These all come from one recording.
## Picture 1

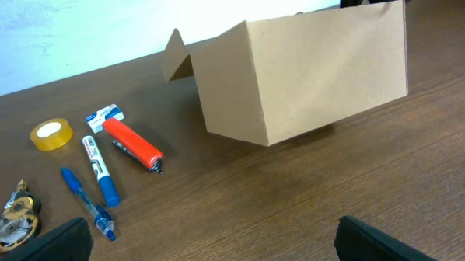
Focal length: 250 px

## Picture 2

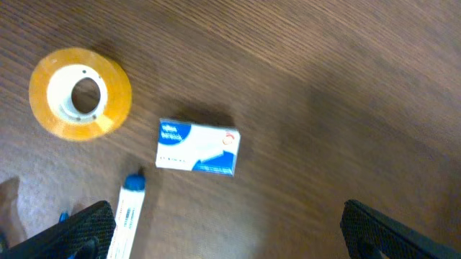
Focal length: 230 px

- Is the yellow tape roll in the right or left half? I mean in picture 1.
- left
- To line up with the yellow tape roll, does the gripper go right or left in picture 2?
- left
